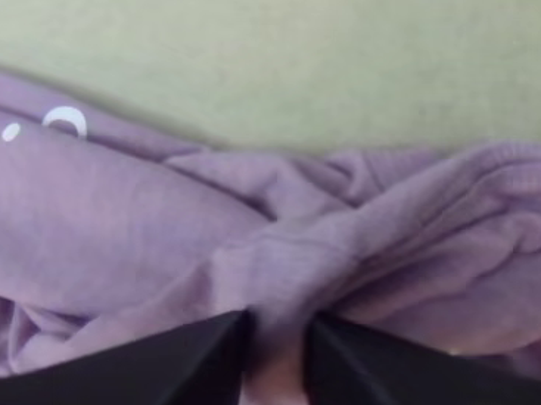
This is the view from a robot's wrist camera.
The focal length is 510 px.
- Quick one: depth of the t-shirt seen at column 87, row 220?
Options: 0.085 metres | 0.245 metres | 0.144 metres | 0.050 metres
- 0.144 metres
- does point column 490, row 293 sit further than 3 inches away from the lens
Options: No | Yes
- Yes
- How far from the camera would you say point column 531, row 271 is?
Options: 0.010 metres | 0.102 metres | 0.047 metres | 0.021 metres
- 0.102 metres
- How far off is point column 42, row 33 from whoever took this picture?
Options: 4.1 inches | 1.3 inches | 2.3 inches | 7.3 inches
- 7.3 inches
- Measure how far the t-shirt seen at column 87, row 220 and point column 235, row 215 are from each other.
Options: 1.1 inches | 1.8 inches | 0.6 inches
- 1.8 inches
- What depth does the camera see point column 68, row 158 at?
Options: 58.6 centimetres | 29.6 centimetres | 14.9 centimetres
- 14.9 centimetres
